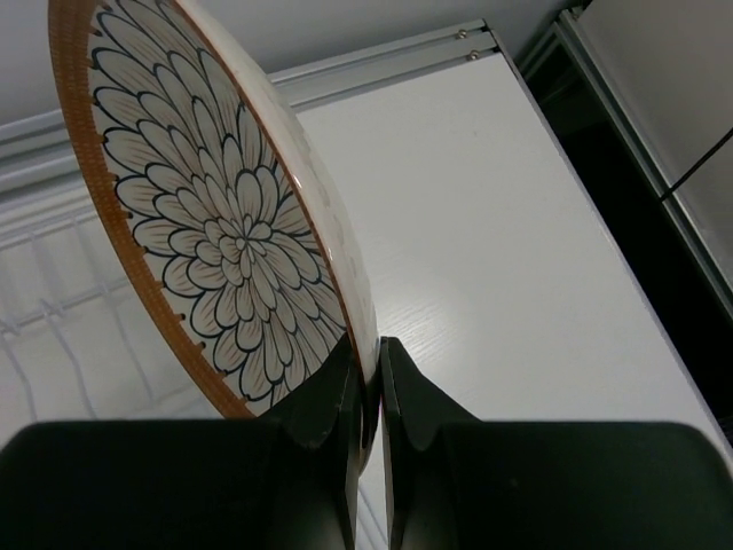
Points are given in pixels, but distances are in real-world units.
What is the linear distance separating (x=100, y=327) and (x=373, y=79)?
351 mm

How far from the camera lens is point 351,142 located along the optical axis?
0.441 metres

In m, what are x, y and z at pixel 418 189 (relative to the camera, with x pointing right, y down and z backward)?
(0.043, -0.090, -0.445)

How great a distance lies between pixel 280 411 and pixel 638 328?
1.590 feet

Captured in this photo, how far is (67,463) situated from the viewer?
3.2 cm

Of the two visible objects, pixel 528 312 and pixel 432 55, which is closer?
pixel 528 312

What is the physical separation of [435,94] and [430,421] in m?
0.462

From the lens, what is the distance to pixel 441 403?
0.087 metres

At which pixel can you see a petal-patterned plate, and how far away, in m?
(218, 218), 0.205 m

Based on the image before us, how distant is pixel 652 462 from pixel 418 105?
0.481 metres

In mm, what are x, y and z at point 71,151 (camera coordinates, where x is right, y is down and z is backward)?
(-256, -108, -376)

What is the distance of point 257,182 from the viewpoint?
184mm

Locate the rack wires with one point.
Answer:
[46,287]

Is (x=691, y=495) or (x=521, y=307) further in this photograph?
(x=521, y=307)

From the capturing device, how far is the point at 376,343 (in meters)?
0.122

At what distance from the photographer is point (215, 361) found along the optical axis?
8.97 inches

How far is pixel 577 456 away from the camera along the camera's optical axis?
3.2cm

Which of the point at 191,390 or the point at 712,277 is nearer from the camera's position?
the point at 191,390

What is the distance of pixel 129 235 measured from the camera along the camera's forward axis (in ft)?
0.721
